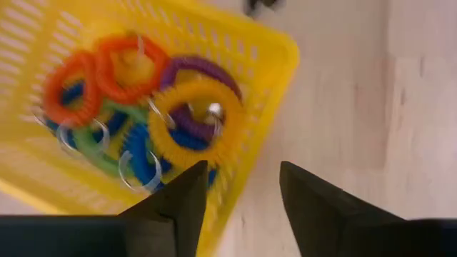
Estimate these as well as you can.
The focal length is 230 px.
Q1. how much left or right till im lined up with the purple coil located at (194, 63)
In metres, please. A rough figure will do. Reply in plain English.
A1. Compared with the fingertips, the purple coil located at (194, 63) sits off to the side by 0.03 metres to the left.

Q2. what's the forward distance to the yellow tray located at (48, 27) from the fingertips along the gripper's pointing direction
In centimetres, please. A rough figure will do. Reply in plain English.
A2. Measured along the approach axis, the fingertips are short of the yellow tray located at (48, 27) by 8 centimetres.

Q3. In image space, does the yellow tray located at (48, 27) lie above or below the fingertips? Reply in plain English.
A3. In the image, the yellow tray located at (48, 27) is above the fingertips.

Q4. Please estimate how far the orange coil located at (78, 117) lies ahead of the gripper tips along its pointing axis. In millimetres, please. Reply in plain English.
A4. Counting only the direction the gripper points, the orange coil located at (78, 117) is ahead of the jaw tips by 39 millimetres.

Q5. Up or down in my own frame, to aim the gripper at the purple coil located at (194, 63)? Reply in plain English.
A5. In the gripper's frame, the vertical direction toward the purple coil located at (194, 63) is up.

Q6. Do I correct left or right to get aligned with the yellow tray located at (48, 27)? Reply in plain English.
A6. Relative to the end effector, the yellow tray located at (48, 27) falls on the left.

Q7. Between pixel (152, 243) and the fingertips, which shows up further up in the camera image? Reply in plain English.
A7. The fingertips are further up in the camera image.

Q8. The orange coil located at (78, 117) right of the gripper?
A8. no

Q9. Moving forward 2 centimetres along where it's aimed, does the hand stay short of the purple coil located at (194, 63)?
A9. yes

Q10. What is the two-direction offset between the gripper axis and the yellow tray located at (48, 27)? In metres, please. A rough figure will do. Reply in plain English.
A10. To center the yellow tray located at (48, 27) on the tool axis, the gripper moves 0.14 metres to the left and 0.07 metres up.

